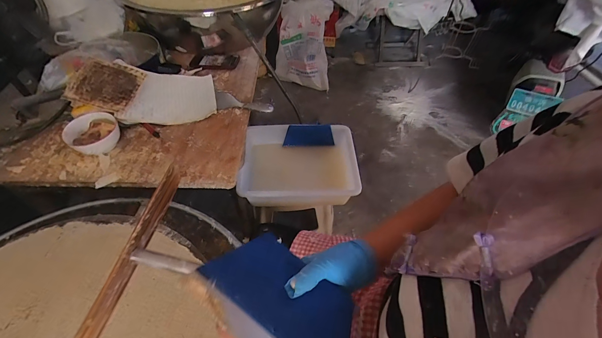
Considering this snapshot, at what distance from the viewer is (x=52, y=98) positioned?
0.796 meters

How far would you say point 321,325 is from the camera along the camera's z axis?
0.311m

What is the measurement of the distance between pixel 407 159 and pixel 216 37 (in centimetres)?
98.8

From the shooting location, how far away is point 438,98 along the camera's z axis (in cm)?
157.6

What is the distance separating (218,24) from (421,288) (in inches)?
39.16

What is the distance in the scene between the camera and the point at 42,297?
1.582 ft

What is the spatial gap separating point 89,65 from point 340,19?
1394 millimetres

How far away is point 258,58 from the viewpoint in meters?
1.024

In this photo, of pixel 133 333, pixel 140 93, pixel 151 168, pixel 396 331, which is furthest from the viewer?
pixel 140 93

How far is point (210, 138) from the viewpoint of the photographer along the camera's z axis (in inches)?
29.57

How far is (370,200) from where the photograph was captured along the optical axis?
1.246 metres

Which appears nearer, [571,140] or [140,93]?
[571,140]

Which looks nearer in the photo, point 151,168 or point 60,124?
point 151,168

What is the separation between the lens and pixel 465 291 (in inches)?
9.46

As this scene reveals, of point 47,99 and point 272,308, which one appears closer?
point 272,308

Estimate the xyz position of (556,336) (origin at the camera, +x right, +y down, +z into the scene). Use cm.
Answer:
(15.3, 10.0, 16.9)

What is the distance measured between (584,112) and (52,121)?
107.1cm

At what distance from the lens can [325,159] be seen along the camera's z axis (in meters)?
1.030

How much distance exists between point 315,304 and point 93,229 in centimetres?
48.6

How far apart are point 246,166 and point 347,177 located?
0.374 m

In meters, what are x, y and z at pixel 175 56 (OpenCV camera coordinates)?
(-0.459, -0.410, 1.036)

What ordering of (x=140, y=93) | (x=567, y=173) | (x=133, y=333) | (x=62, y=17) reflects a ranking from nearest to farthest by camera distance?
(x=567, y=173)
(x=133, y=333)
(x=140, y=93)
(x=62, y=17)

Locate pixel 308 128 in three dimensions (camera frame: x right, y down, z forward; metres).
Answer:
(0.026, -0.136, 0.947)
